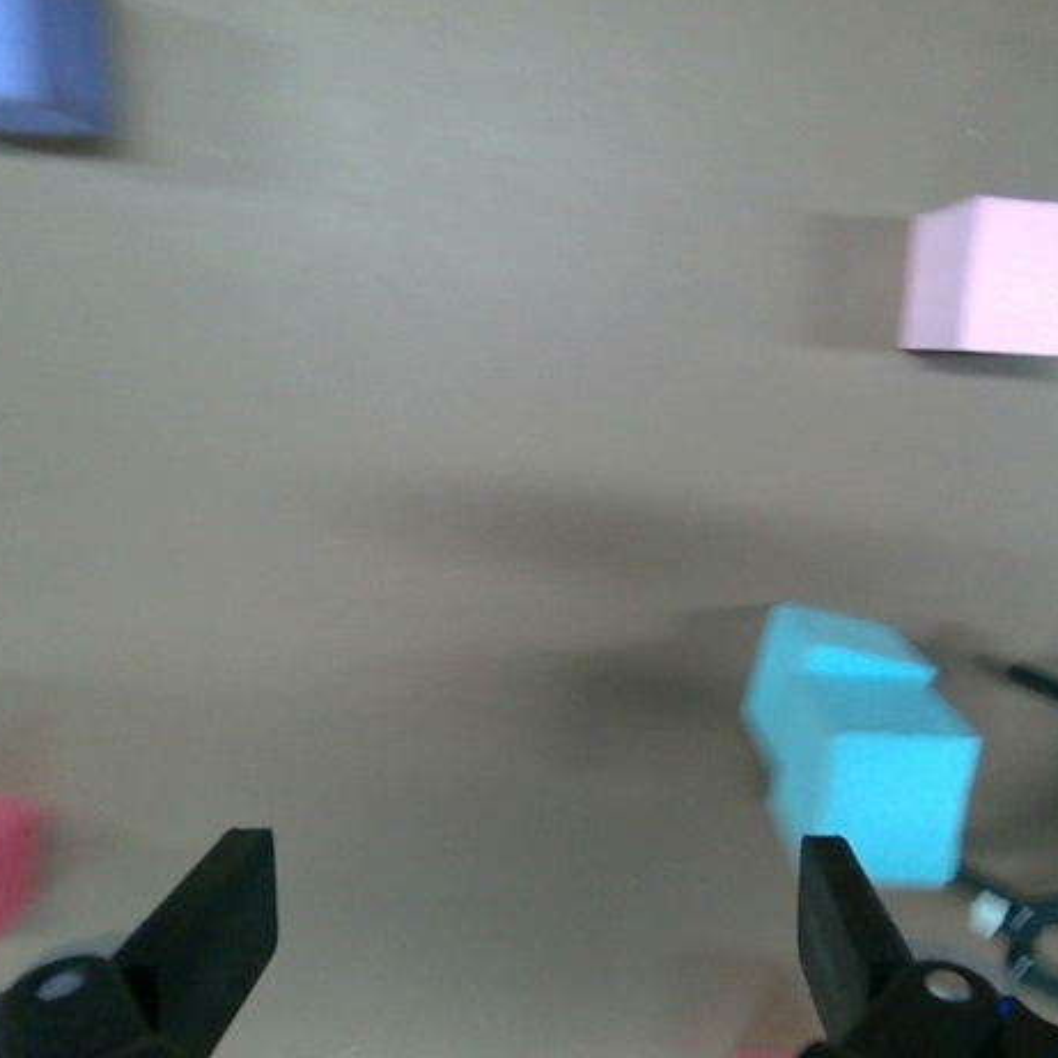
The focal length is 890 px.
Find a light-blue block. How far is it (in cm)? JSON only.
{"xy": [815, 655], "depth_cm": 38.8}
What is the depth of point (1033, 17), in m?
0.392
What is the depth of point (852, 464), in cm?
43.0
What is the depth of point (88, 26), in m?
0.357
